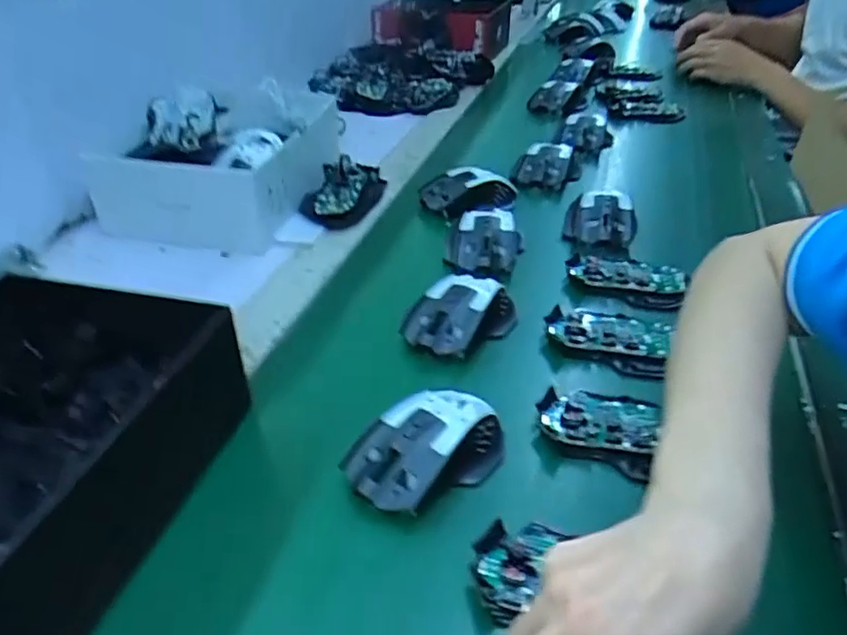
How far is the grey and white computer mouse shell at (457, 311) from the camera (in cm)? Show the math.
Opposite edges: (402, 321), (516, 321)
True size ≈ 9.5 cm
Size in the image = 516 - 402 = 114 px
Focal length ≈ 640 px
Depth = focal length · true size / size in the image = 640 · 9.5 / 114 = 53.3 cm
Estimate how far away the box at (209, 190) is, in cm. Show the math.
Opposite edges: (83, 179), (339, 153)
True size ≈ 29.2 cm
Size in the image = √((339 - 83)² + (179 - 153)²) = 257 px
Depth = focal length · true size / size in the image = 640 · 29.2 / 257 = 72.7 cm
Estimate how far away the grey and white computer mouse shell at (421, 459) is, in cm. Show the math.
Opposite edges: (348, 483), (498, 416)
True size ≈ 10.4 cm
Size in the image = √((498 - 348)² + (483 - 416)²) = 164 px
Depth = focal length · true size / size in the image = 640 · 10.4 / 164 = 40.6 cm
